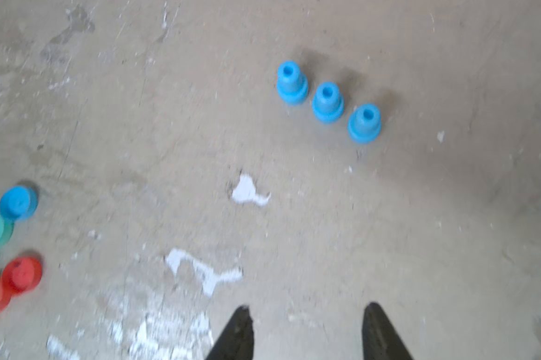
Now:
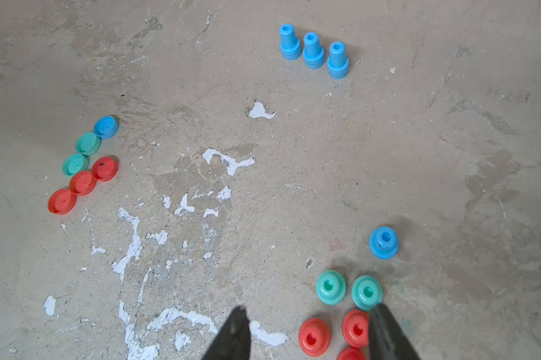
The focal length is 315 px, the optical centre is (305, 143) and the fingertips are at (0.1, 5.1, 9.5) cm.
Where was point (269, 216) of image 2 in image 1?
out of view
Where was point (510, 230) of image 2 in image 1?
out of view
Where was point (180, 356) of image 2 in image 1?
out of view
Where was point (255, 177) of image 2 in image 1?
[243, 301]
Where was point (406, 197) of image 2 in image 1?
[453, 345]
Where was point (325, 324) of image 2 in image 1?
out of view
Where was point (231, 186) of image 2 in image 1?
[210, 313]
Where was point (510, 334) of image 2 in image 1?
out of view
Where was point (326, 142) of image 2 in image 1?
[344, 251]
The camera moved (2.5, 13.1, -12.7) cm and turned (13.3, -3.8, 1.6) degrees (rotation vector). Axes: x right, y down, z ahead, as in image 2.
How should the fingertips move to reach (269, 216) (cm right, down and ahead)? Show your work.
In image 1: out of view, so can't triangulate
Estimated depth ≈ 31.7 cm
Right of the camera ≈ -3.7 cm
Down from the camera ≈ 6.9 cm
Offset = (right, down, depth) − fingertips = (-3.7, 6.9, 31.7) − (0.1, 5.1, 9.5) = (-3.8, 1.8, 22.2) cm
Would closing now pinch that exact spot? no
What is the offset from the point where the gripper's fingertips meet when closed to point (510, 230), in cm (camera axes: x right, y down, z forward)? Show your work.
In image 1: out of view, so can't triangulate
Estimated depth ≈ 28.6 cm
Right of the camera ≈ 18.6 cm
Down from the camera ≈ 7.3 cm
Offset = (right, down, depth) − fingertips = (18.6, 7.3, 28.6) − (0.1, 5.1, 9.5) = (18.5, 2.2, 19.1) cm
Would closing now pinch that exact spot? no
